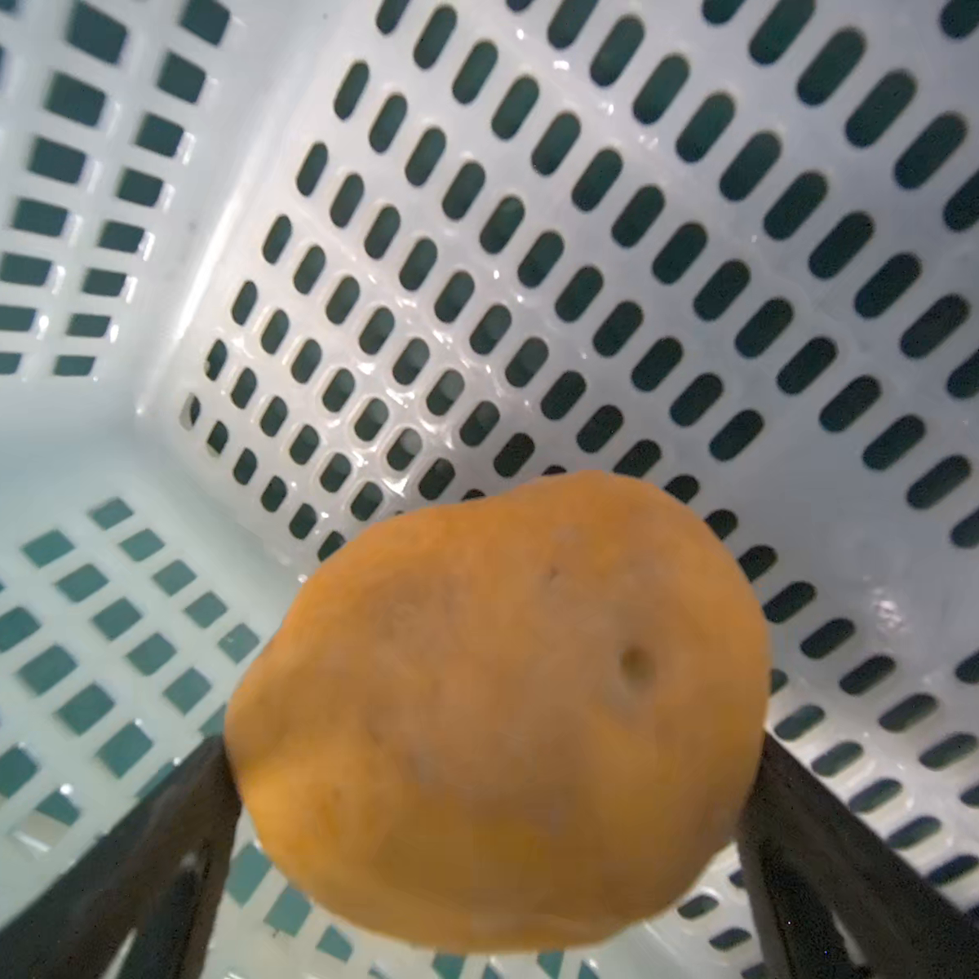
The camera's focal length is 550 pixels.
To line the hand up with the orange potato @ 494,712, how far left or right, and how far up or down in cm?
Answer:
Needs 0.3 cm right and 2.7 cm up to point at the orange potato @ 494,712.
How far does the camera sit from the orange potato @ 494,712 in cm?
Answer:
Somewhere near 7.4 cm.
